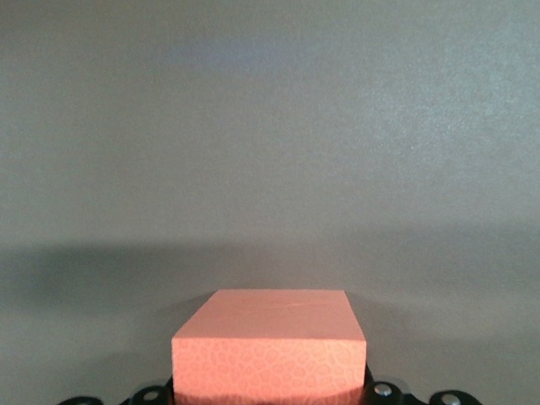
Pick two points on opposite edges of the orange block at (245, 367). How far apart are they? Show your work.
Physical size ≈ 5.8 cm
Opposite edges: (173, 367), (364, 367)
Size in the image = 364 - 173 = 191 px
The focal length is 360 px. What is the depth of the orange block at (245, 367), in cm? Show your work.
Depth = focal length × physical size / size in the image = 360 × 5.8 / 191 = 10.9 cm
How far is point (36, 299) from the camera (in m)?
0.169
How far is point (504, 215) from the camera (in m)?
0.166
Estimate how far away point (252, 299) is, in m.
0.151
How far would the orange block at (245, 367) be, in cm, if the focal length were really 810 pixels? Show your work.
Depth = focal length × physical size / size in the image = 810 × 5.8 / 191 = 24.6 cm
